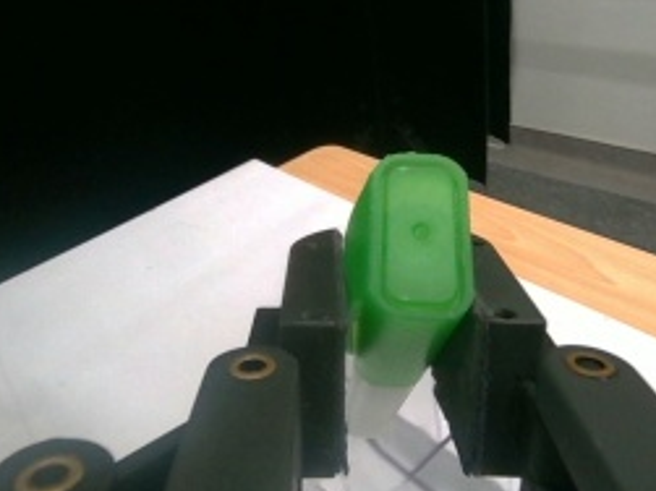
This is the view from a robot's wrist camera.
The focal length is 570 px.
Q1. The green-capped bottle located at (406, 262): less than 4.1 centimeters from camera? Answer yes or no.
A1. No

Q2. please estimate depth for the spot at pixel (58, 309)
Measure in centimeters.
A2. About 45.1 centimeters

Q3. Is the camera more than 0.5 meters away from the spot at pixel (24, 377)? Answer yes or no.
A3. No

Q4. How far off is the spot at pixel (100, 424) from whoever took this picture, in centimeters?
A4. About 34.5 centimeters

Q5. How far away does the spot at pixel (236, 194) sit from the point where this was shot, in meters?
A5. About 0.558 meters

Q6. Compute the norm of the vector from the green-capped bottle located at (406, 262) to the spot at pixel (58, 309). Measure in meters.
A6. About 0.435 meters

